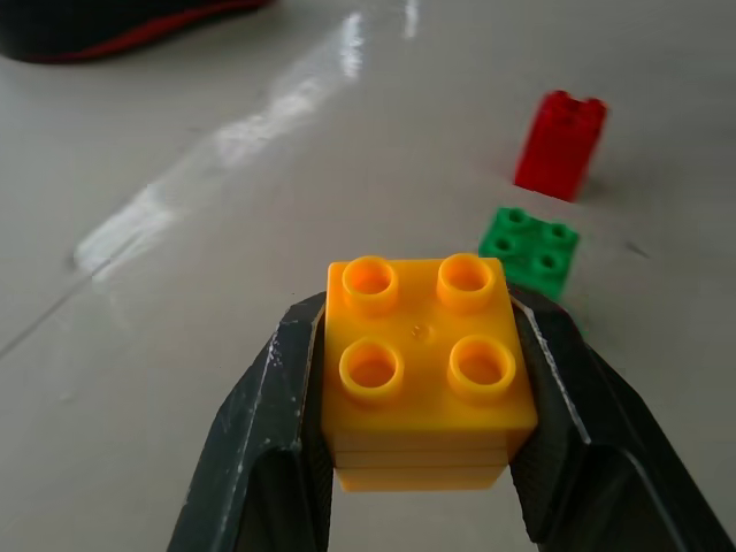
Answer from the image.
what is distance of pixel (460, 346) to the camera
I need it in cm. 7.1
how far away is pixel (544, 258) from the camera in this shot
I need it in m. 0.162
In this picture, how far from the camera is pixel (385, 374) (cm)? 7.5
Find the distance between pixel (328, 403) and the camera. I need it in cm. 7.1
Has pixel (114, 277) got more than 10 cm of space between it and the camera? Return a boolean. True
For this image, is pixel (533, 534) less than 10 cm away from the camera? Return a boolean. True
